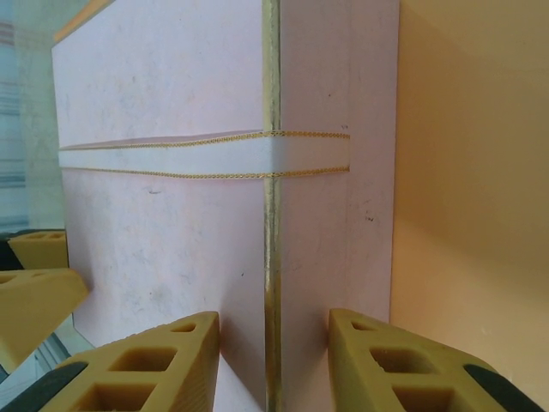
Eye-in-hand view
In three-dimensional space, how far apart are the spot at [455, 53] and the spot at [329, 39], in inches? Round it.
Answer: 2 inches
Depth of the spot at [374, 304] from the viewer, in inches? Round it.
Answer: 5 inches
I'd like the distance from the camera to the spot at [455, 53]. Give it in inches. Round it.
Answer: 4 inches
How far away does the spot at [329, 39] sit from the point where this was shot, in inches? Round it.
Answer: 3 inches
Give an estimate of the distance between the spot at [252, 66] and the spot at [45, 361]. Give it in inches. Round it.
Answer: 27 inches
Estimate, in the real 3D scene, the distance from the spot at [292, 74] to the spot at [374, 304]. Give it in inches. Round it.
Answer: 3 inches
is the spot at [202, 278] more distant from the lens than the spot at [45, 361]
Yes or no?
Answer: no
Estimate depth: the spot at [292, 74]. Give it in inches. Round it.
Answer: 3 inches
